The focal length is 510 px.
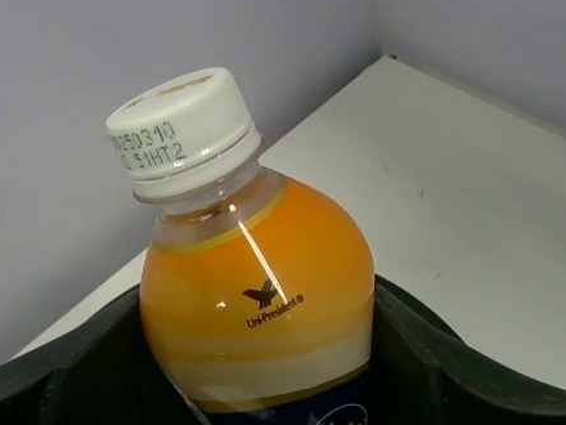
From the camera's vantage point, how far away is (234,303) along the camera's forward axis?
0.353 ft

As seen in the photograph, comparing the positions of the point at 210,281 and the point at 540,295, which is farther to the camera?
the point at 540,295

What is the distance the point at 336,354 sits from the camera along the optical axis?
0.113m

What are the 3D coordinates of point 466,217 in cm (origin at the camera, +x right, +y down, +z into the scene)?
(17.2, 0.4, 47.7)

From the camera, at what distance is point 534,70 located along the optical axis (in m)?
0.491

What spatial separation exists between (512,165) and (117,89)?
15.20 inches

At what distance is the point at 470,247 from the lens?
1.499 feet

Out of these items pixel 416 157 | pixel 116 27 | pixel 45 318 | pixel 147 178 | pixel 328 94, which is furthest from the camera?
pixel 328 94

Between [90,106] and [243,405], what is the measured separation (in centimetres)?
42.1

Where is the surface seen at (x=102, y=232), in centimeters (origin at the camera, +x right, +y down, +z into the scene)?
(-20.0, 2.2, 55.8)

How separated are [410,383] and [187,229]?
2.23 inches

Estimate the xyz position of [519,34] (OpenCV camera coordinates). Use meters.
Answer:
(0.220, -0.166, 0.479)

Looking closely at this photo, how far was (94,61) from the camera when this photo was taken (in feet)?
1.482

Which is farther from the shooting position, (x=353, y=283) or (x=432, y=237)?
(x=432, y=237)

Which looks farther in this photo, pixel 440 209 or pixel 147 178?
pixel 440 209

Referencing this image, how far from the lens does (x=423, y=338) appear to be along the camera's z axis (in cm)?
10.0

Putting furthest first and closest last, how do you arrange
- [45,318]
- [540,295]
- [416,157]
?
[45,318], [416,157], [540,295]

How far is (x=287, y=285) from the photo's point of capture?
108mm

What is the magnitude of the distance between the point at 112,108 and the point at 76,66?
0.176 ft

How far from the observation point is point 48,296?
22.06 inches

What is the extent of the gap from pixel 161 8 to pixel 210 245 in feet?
1.349

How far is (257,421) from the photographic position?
4.57 inches

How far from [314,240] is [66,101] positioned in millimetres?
410
